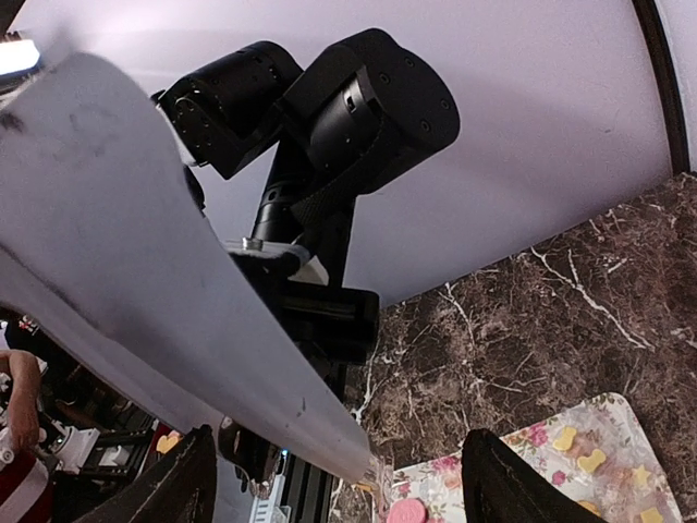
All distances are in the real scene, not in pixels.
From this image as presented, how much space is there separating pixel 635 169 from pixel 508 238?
0.29 m

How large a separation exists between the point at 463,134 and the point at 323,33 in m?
0.27

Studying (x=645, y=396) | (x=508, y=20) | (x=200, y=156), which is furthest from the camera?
(x=508, y=20)

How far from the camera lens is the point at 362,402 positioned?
0.52 metres

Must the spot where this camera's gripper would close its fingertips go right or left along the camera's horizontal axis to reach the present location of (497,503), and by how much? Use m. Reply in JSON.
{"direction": "right", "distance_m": 0.039}

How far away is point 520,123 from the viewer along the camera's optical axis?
20.46 inches

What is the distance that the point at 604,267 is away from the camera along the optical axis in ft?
1.46

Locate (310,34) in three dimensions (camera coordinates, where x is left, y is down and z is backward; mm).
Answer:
(41, -341, -486)

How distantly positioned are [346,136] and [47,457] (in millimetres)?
1184

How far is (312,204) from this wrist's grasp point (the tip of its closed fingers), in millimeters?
125

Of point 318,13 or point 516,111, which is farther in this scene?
point 516,111

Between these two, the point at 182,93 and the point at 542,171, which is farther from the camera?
the point at 542,171

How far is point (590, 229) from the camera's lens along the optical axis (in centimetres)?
51.6

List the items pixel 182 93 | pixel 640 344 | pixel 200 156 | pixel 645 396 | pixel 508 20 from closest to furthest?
1. pixel 182 93
2. pixel 200 156
3. pixel 645 396
4. pixel 640 344
5. pixel 508 20

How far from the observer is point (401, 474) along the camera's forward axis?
14.89 inches

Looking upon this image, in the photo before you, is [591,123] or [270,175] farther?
[591,123]

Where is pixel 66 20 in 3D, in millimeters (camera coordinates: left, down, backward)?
(507, -453, -465)

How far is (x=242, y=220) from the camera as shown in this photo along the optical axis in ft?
2.22

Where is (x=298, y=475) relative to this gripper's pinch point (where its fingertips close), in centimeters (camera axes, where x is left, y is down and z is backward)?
(5.5, 24.5, -36.8)

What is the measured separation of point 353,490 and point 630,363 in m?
0.36

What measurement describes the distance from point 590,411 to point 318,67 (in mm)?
393

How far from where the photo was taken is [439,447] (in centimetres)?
39.5

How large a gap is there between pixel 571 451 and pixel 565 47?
56.2 cm

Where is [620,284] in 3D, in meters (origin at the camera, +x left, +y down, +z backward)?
(-0.382, 0.030, -0.406)

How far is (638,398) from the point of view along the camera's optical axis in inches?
11.29

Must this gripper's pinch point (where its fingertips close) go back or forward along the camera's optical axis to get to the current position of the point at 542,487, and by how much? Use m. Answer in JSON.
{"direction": "back", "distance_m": 0.034}

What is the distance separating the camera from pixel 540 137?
1.727 feet
